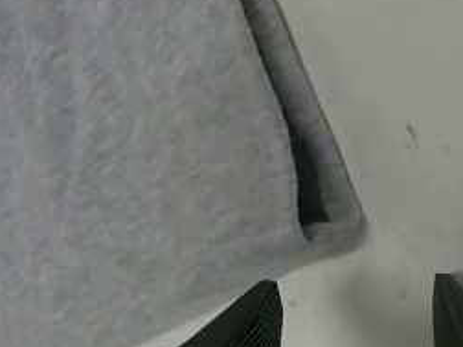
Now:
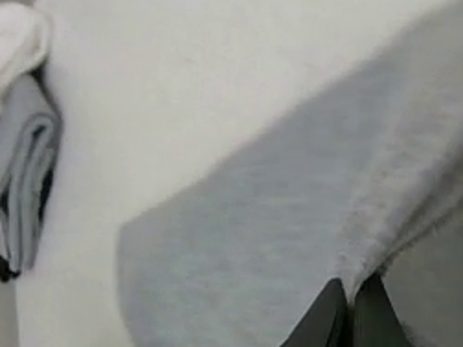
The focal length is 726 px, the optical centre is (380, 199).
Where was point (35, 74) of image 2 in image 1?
out of view
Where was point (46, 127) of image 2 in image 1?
out of view
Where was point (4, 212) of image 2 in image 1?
out of view
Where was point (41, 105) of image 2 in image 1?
out of view
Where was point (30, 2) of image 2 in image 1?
out of view
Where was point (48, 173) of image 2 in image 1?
out of view
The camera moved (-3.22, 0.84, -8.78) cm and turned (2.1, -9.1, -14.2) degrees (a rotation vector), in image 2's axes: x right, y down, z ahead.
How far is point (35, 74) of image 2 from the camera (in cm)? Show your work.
Match in image 1: out of view, so can't triangulate
Estimated depth: about 69.4 cm
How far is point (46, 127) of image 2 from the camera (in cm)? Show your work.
Match in image 1: out of view, so can't triangulate
Estimated depth: about 63.8 cm
